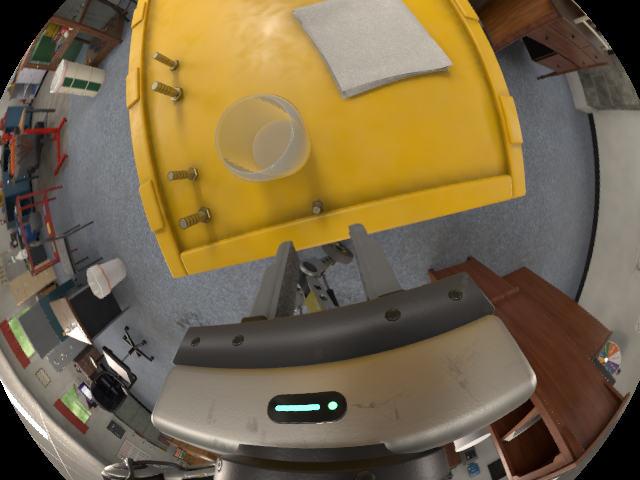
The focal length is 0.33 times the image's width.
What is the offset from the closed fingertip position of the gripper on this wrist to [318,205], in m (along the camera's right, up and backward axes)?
(-0.004, 0.037, -0.053)

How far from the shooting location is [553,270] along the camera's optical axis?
1358mm

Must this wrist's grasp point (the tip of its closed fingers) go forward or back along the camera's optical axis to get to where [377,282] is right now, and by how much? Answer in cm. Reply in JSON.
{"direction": "back", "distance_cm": 6.6}

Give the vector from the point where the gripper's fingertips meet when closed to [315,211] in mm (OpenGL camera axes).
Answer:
(-7, 30, -47)

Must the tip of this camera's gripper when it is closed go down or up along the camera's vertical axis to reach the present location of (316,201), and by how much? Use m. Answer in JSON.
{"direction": "up", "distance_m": 0.045}

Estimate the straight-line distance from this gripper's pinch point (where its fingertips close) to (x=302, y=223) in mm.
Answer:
80

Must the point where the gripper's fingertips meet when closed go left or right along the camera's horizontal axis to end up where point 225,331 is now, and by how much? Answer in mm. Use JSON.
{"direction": "left", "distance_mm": 37}

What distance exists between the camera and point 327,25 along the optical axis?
15.7 cm

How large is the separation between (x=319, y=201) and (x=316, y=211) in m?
0.031

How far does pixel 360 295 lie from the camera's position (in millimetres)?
1469

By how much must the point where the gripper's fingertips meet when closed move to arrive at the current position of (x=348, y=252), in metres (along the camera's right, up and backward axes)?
(0.171, -0.073, -1.116)

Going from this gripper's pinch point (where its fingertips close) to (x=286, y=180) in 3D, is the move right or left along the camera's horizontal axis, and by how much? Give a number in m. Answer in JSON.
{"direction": "left", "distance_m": 0.039}

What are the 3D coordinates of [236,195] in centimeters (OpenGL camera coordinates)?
(-9.9, 5.3, -23.2)

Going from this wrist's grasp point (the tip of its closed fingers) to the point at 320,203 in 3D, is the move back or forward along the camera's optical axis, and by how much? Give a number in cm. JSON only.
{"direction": "forward", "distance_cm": 7.1}

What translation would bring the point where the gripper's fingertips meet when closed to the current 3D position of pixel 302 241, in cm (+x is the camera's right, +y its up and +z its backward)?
(-2.2, 0.2, -8.0)

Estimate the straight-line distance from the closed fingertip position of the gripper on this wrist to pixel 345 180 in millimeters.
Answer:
101

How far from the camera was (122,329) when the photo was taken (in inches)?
74.24

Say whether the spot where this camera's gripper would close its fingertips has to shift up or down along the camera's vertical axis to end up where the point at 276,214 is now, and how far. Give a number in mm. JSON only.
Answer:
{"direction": "up", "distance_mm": 33}

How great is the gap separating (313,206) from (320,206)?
11mm
